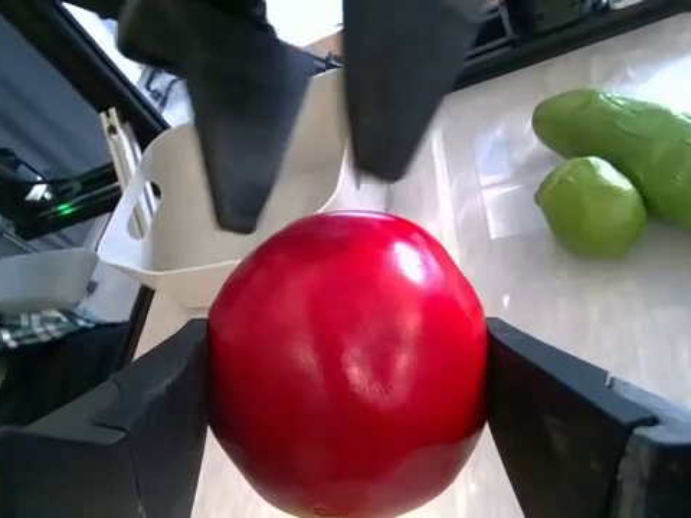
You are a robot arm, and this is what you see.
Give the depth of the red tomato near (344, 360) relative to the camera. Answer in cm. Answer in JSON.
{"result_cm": 8.6}
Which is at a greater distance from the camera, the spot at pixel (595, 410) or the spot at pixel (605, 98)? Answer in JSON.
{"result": "spot at pixel (605, 98)"}
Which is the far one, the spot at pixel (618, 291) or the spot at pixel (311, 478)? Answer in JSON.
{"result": "spot at pixel (618, 291)"}
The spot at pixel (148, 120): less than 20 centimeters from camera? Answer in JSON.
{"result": false}
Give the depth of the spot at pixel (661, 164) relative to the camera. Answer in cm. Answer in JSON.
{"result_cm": 23.2}
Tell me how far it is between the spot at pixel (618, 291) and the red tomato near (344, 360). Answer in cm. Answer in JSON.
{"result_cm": 21.2}
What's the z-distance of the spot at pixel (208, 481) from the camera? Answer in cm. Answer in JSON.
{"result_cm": 28.1}
